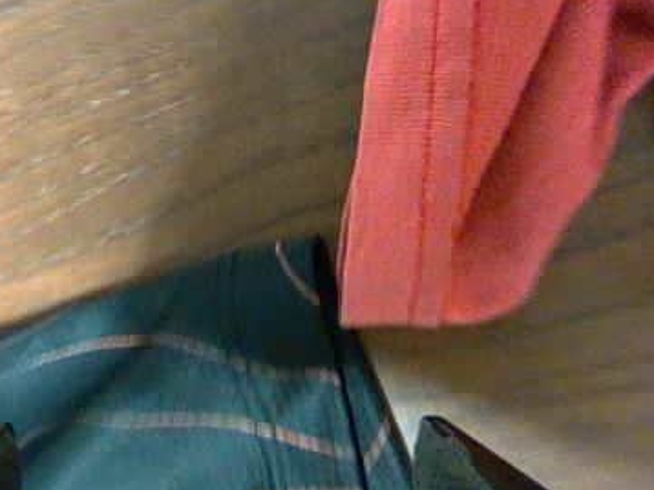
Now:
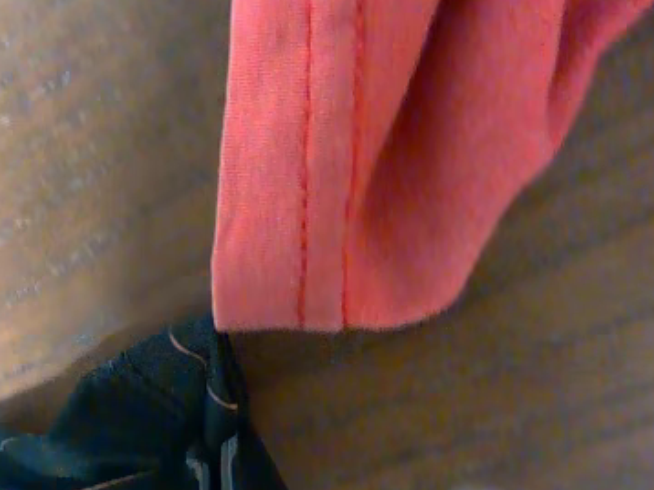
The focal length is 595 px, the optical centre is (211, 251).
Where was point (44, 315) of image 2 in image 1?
[129, 253]
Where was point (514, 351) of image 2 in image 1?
[499, 328]
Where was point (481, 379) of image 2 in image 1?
[471, 346]
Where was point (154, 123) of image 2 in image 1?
[245, 113]
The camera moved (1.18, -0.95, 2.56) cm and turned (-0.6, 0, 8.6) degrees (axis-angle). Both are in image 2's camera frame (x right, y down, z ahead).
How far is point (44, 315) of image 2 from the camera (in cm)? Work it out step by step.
Same point in image 1: (129, 253)
Lens distortion: small
With the camera's turn undone = (129, 253) rotated by (0.6, 0, -8.6) degrees = (130, 259)
Parallax in x = 130 - 44 = 86 px
Pixels from centre = 130 - 211 = -81 px
Depth = (focal length · move right - pixels from centre · move ahead) / parallax = (595 · 1.18 - (-81) · 2.56) / 86 = (702.1 - (-207.36)) / 86 = 909.46 / 86 = 10.6 cm
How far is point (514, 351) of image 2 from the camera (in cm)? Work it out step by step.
Same point in image 1: (499, 328)
Lens distortion: small
With the camera's turn undone = (499, 328) rotated by (0.6, 0, -8.6) degrees = (507, 278)
Parallax in y = 278 - 351 = -73 px
Pixels from centre = 278 - 251 = 27 px
Depth = (focal length · move down - pixels from centre · move ahead) / parallax = (595 · (-0.95) - 27 · 2.56) / (-73) = (-565.25 - 69.12) / (-73) = -634.37 / (-73) = 8.7 cm
